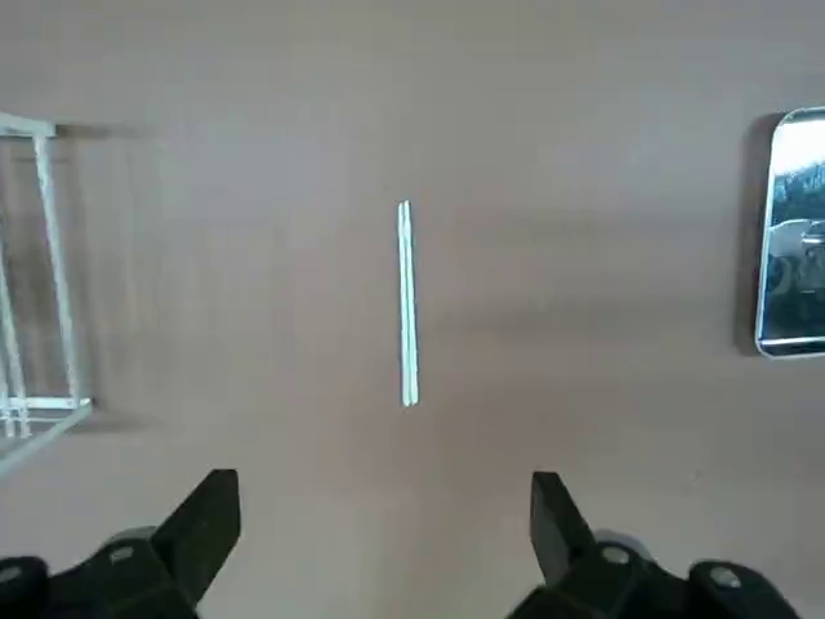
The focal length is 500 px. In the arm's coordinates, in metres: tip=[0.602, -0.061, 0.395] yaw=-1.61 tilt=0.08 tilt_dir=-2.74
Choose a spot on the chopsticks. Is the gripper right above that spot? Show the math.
Chopsticks: at (406, 303)
Going straight down, the gripper lands at: (400, 290)
Error right in the picture: about 0.007 m
Error up in the picture: about -0.016 m
Picture right, in the arm's axes = (cos(yaw), sin(yaw)) = (cos(-1.61), sin(-1.61)) = (-0.039, -0.999)
Picture up, in the arm's axes = (-sin(yaw), cos(yaw)) = (0.999, -0.039)
Move = error right * picture right + error up * picture up = 0.007 * (-0.039, -0.999) + (-0.016) * (0.999, -0.039) = (-0.016, -0.006) m
New position = tip + move = (0.602, -0.061) + (-0.016, -0.006) = (0.586, -0.067) m
Length of the move = sqrt((-0.016)^2 + (-0.006)^2) = 0.017 m
Lined up (within 0.02 m)? 0.017 < 0.02, so yes
